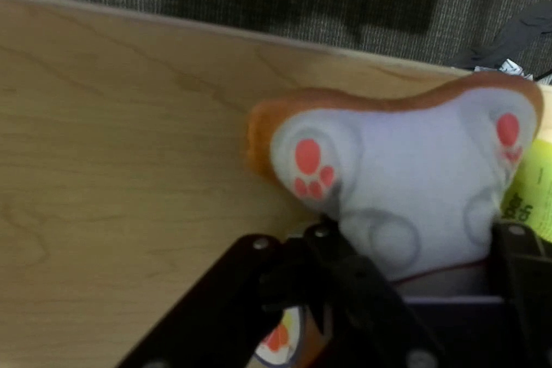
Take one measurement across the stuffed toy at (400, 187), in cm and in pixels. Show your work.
Actual span ≈ 5.8 cm
Opposite edges: (392, 99), (409, 277)
Apparent span = √((409 − 392)² + (277 − 99)²) = 179 px
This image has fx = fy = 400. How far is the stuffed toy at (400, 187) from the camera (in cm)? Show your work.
Distance = focal length × actual span / apparent span = 400 × 5.8 / 179 = 13.0 cm
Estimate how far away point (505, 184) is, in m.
0.14
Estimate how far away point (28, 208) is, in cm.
14.6
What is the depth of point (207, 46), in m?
0.14
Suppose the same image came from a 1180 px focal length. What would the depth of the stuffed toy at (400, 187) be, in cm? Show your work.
Distance = focal length × actual span / apparent span = 1180 × 5.8 / 179 = 38.2 cm
